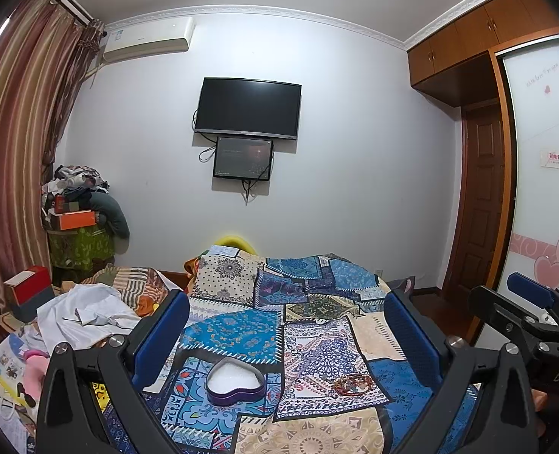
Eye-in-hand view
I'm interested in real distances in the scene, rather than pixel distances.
### What is the direct line distance between the spot at (364, 184) and the spot at (326, 407)?
Approx. 1.7 m.

### From the spot at (437, 348), how far is the spot at (373, 105)?
Approx. 2.0 m.

### Give the 3D distance separating the spot at (287, 212) and the spot at (177, 261).
Approx. 0.9 m.

### How far back from the lens is the spot at (177, 261)?
Approx. 1.7 m.

### The spot at (326, 407) vs the spot at (452, 341): is the first one nearer the camera? Yes or no?
No.

### The spot at (364, 184): more than 1 m from the lens or not? Yes or no?
Yes.

### What depth would a depth sensor at the camera report for the spot at (287, 212)?
Approx. 1.7 m.

